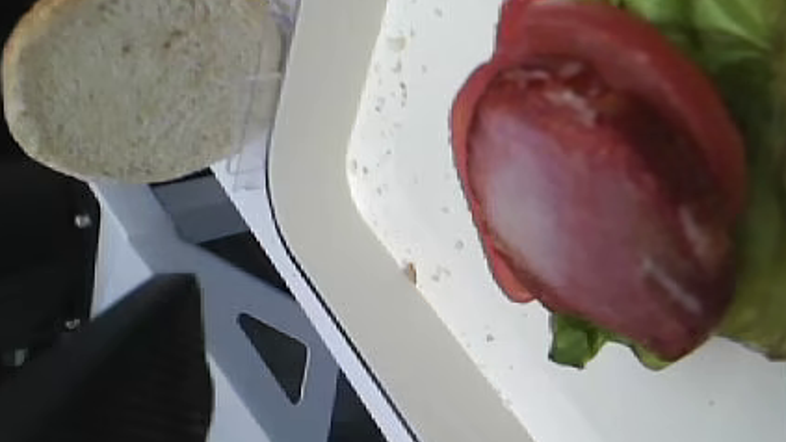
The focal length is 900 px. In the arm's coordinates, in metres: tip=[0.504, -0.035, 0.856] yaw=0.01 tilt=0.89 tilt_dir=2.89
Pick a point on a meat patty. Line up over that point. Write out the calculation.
Meat patty: at (601, 208)
Going straight down, the gripper lands at: (636, 297)
Error right in the picture: about -0.006 m
Error up in the picture: about 0.013 m
Picture right, in the arm's axes = (cos(yaw), sin(yaw)) = (cos(0.01), sin(0.01)) = (1.000, 0.010)
Picture up, in the arm's axes = (-sin(yaw), cos(yaw)) = (-0.010, 1.000)
Move = error right * picture right + error up * picture up = -0.006 * (1.000, 0.010) + 0.013 * (-0.010, 1.000) = (-0.006, 0.013) m
Target = tip + move = (0.504, -0.035) + (-0.006, 0.013) = (0.498, -0.022) m
Length of the move = sqrt((-0.006)^2 + 0.013^2) = 0.014 m
Lined up before moving (within 0.02 m)? 0.014 < 0.02, so yes
